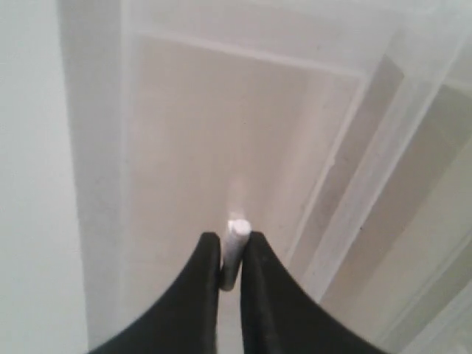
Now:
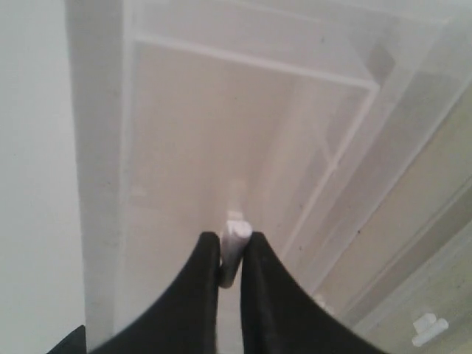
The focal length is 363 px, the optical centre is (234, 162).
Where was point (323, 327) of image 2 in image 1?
on the gripper
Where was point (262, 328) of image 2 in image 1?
on the gripper
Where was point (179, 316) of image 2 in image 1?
on the gripper
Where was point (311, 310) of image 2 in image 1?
on the gripper
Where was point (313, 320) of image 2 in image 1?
on the gripper
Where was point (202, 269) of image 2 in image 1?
on the gripper
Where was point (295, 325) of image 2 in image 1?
on the gripper
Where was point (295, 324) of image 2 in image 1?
on the gripper
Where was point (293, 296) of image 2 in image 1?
on the gripper
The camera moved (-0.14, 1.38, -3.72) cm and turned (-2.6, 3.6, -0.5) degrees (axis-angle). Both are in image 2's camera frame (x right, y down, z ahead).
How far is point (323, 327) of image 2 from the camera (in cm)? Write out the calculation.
Same point in image 1: it moves with the camera, so can't triangulate
Depth by eye ≈ 6.7 cm
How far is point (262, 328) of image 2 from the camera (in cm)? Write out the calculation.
Same point in image 1: it moves with the camera, so can't triangulate
Depth by eye ≈ 6.9 cm
